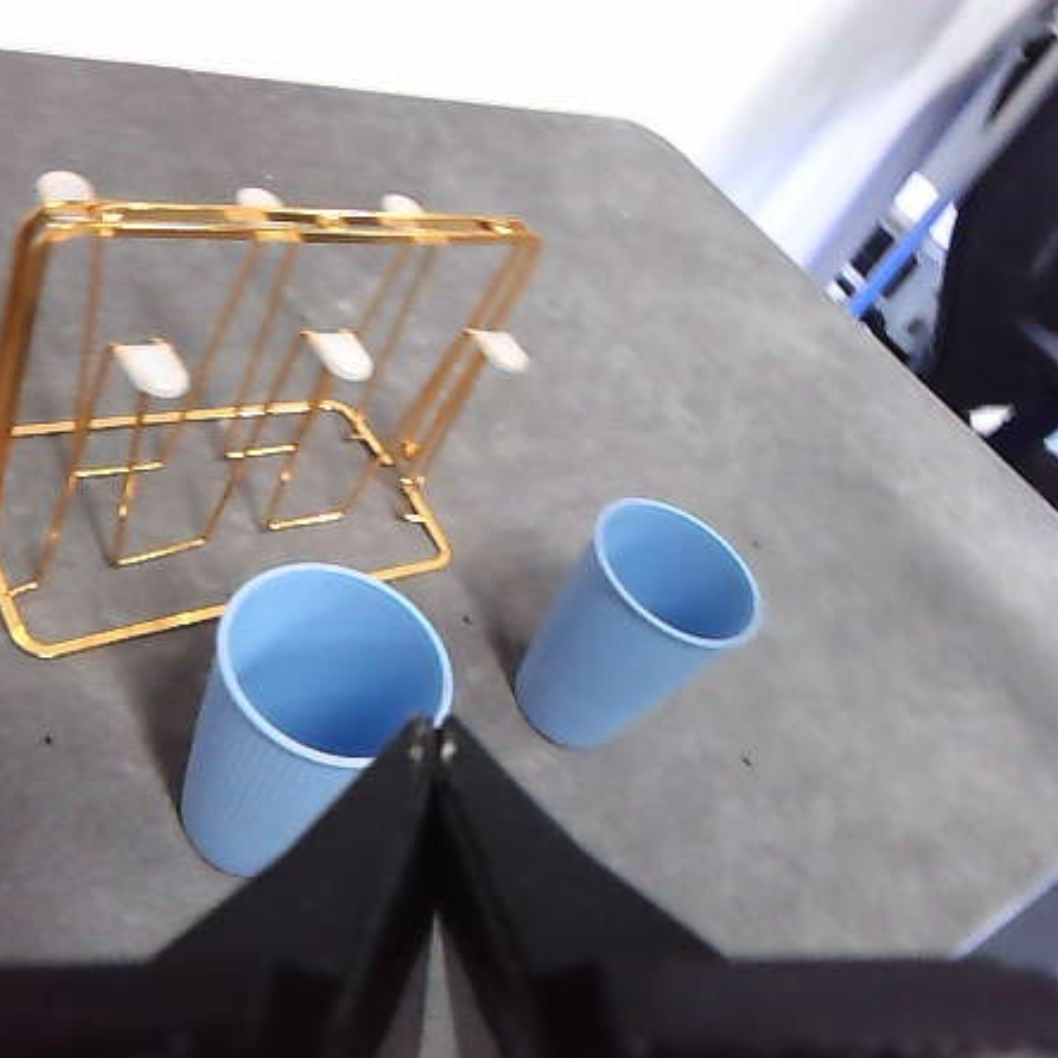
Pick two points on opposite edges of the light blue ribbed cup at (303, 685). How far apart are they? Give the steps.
True size ≈ 10.7 cm
Opposite edges: (184, 786), (406, 598)
Apparent size = √((406 - 184)² + (786 - 598)²) = 291 px
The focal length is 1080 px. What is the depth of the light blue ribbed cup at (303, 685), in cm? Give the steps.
Depth = focal length × true size / apparent size = 1080 × 10.7 / 291 = 39.7 cm
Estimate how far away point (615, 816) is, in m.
0.507
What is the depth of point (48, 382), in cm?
54.5
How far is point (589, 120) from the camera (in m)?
1.068
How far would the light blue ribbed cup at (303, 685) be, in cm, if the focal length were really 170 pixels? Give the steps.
Depth = focal length × true size / apparent size = 170 × 10.7 / 291 = 6.3 cm
